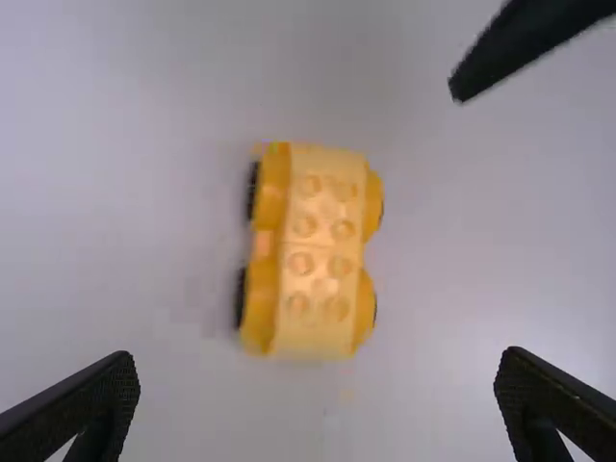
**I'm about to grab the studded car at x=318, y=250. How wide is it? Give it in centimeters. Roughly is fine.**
~5 cm

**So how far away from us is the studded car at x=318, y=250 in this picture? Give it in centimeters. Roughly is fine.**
~15 cm

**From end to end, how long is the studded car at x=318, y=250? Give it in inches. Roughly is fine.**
~3 in

